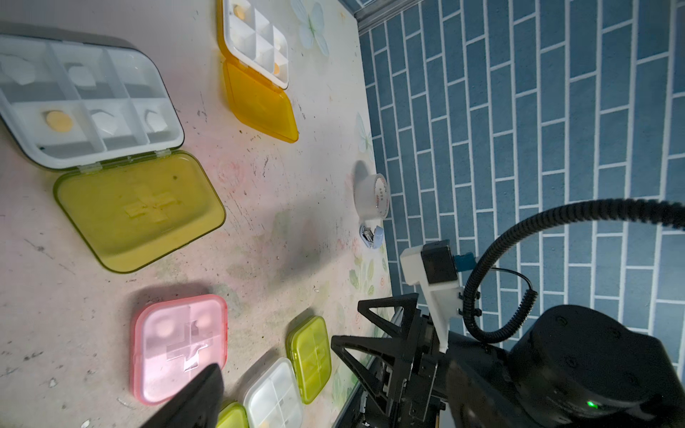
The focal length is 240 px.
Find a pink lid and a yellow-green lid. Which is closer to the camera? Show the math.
Pink lid: pixel (179, 329), depth ≈ 19.6 cm
Yellow-green lid: pixel (308, 346), depth ≈ 32.9 cm
Depths: 19.6 < 32.9
Answer: pink lid
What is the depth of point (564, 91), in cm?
46.4
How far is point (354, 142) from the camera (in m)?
0.518
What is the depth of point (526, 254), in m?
0.558
